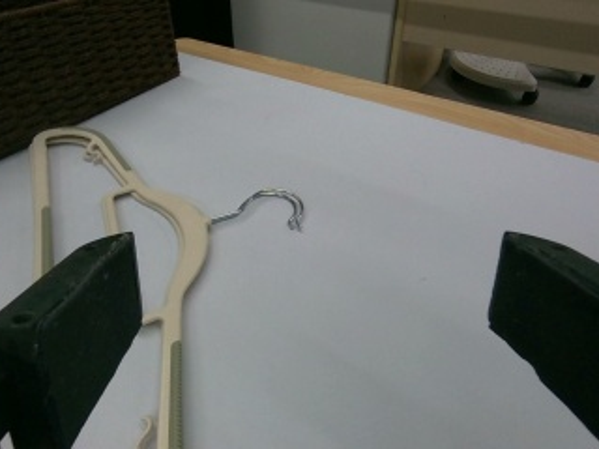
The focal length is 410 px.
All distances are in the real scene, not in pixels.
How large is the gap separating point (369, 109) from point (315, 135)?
0.084 meters

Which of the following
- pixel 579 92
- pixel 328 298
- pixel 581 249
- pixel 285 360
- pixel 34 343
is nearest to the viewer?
pixel 34 343

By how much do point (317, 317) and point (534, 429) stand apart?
12.9 cm

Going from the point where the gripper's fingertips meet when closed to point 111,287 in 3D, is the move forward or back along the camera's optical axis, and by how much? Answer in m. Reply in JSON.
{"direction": "back", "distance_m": 0.032}

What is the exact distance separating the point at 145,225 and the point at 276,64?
0.393 meters

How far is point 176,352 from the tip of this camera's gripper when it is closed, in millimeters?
163

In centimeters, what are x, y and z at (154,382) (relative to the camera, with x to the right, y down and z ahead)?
(-8.5, 9.2, 23.2)

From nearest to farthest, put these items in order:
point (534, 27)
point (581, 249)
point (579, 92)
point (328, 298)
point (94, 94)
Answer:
point (328, 298)
point (581, 249)
point (94, 94)
point (534, 27)
point (579, 92)

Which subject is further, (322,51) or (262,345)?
(322,51)

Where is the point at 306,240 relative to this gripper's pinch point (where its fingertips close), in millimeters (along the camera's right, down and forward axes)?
(2, 6, 205)

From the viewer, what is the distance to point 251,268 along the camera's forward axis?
0.296 metres

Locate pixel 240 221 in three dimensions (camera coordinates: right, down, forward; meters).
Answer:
(-0.049, -0.002, 0.334)

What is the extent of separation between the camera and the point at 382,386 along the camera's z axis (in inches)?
9.09

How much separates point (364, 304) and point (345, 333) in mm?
27

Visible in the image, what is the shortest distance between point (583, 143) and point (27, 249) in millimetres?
548

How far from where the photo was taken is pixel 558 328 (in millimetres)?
80

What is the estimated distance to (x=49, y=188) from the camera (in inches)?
14.54

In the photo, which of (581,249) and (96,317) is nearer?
(96,317)

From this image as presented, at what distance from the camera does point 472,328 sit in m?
0.259

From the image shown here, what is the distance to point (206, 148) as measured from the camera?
41.5 cm

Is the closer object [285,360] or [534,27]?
[285,360]

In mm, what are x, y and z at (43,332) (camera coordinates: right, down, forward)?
(-39, 16, 60)

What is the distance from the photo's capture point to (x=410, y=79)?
1726mm

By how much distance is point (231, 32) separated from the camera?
4.782 ft

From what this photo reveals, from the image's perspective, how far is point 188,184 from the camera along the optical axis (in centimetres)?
37.1

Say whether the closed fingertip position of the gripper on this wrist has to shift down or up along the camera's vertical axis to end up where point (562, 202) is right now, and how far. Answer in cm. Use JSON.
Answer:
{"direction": "up", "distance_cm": 2.4}

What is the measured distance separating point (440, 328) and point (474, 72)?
5.886 feet
